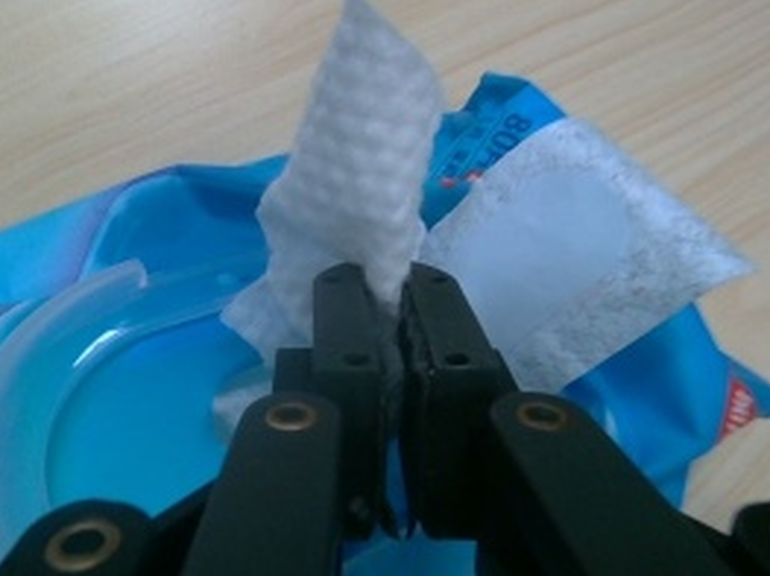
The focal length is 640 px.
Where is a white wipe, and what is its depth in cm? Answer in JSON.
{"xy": [581, 252], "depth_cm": 9.3}
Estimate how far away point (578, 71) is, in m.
0.232
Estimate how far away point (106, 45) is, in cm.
21.3
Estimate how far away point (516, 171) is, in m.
0.103
